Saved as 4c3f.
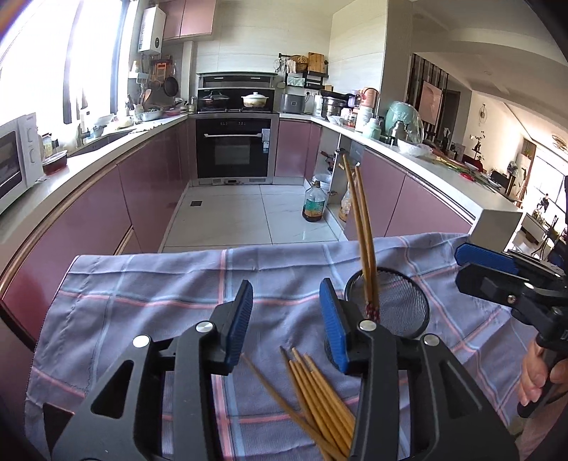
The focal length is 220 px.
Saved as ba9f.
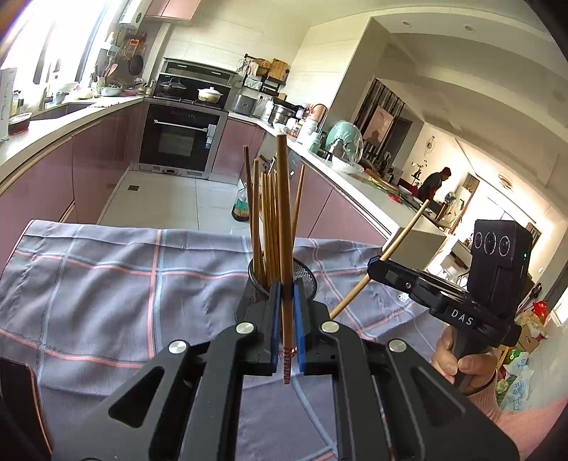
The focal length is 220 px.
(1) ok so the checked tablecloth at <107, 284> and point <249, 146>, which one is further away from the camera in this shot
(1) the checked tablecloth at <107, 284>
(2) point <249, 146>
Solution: 2
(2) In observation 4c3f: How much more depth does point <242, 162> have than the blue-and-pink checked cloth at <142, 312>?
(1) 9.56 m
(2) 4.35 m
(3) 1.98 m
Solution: 3
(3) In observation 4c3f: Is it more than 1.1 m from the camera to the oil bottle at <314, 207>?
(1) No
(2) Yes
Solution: 2
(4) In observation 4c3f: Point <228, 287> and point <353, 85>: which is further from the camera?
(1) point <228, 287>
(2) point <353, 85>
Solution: 2
